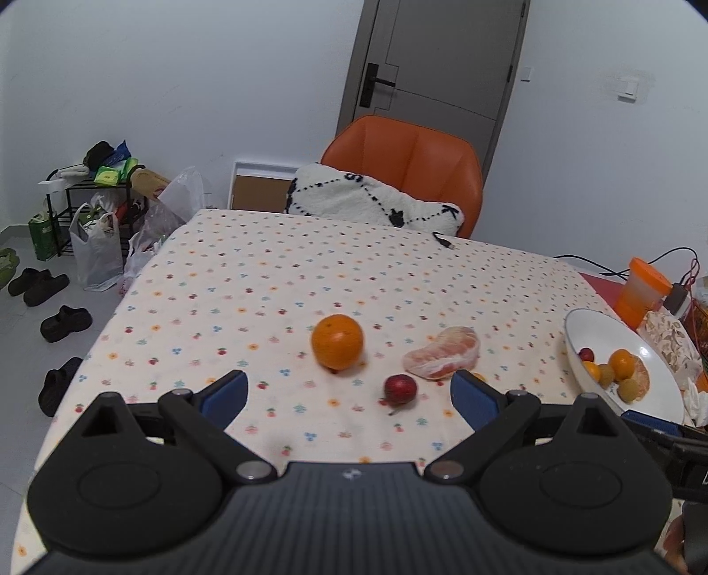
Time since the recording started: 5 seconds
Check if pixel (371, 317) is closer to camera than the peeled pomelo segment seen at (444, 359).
no
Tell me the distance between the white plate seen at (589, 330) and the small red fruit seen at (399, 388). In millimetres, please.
293 mm
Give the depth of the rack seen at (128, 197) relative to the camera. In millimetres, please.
1294 mm
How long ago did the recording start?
The recording started 5 seconds ago.
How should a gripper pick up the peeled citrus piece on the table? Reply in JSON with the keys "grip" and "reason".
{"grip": "gentle", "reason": "It has no peel to protect it, so squeezing could crush it."}
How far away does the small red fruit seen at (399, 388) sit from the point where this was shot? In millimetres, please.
220 mm
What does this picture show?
A black gripper faces a table with a spotted cloth holding several pieces of fruit and a white bowl, with a chair, a door and a small rack in the background.
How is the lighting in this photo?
Bright and fairly even
